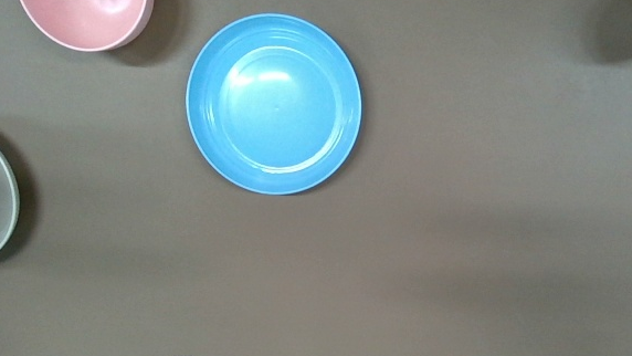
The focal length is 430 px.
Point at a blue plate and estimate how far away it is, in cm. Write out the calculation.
Position in the image: (274, 96)
Edges: (274, 14), (274, 194)
Size in pixels = 194 − 14 = 180 px
Actual size ≈ 19.9 cm
Depth = focal length × actual size / size in pixels = 430 × 19.9 / 180 = 47.5 cm
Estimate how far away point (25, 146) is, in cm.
52.1
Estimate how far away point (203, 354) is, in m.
0.58
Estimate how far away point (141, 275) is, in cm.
55.4
